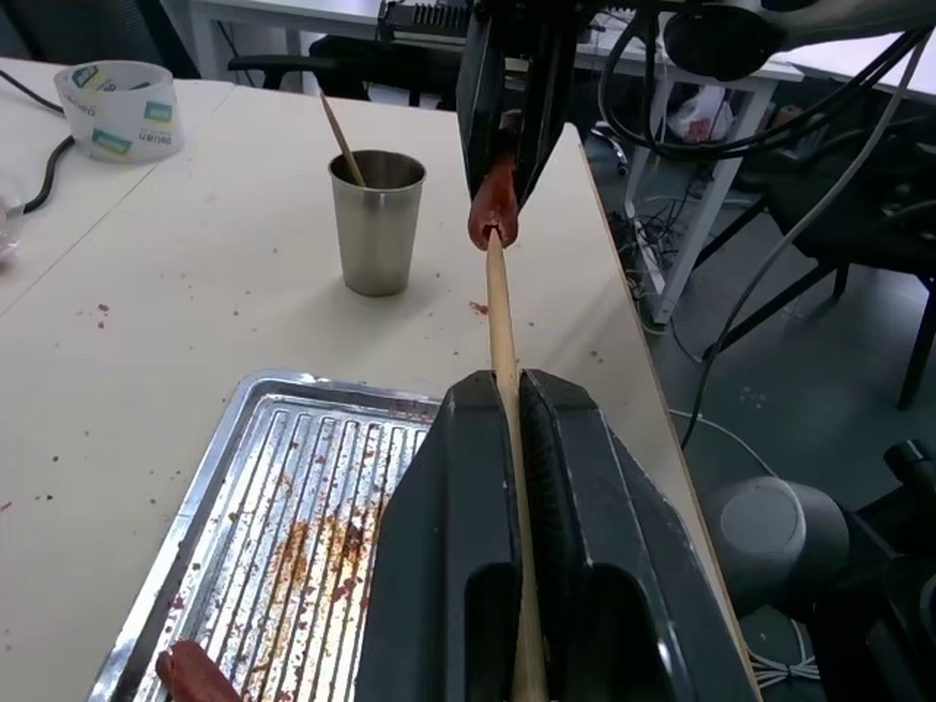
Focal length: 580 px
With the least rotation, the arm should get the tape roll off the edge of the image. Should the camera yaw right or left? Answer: Right
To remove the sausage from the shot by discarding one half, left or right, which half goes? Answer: Left
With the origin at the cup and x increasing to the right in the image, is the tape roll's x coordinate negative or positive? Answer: Negative
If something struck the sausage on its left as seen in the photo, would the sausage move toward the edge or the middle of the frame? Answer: The middle
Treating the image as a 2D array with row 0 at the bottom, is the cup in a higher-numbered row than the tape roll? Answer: No
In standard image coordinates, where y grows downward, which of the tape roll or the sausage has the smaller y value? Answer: The tape roll
